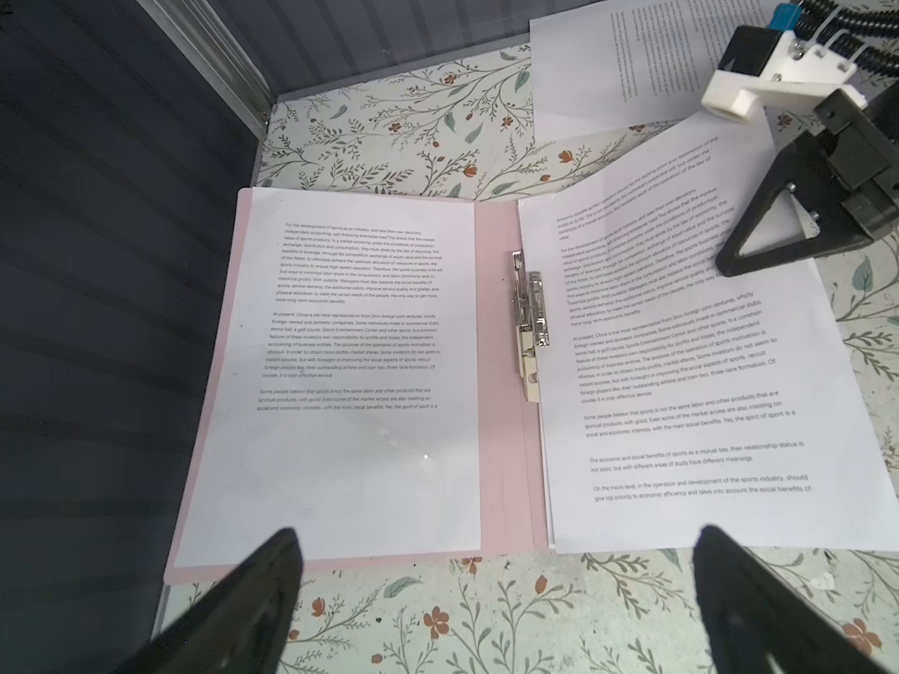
1. In the camera's view, should the gripper head left or right to get from the files near (x=357, y=336) to the pale pink folder near (x=502, y=435)? Format: JSON
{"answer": "right"}
2. If the pale pink folder near (x=502, y=435) and the files near (x=357, y=336) swapped places, which one would move leftward in the picture, the pale pink folder near (x=502, y=435) or the files near (x=357, y=336)? Format: JSON
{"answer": "the pale pink folder"}
